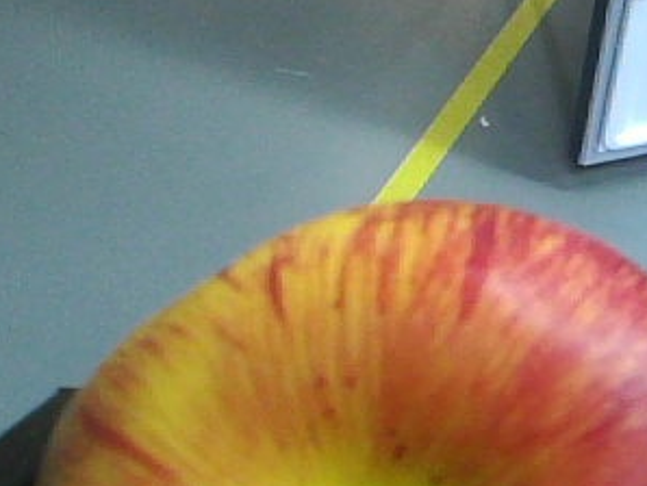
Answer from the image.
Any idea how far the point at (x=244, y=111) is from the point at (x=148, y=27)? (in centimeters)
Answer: 32 cm
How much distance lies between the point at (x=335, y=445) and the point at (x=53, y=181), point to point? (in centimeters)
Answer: 171 cm
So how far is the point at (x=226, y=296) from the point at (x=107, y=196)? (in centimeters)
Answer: 164 cm
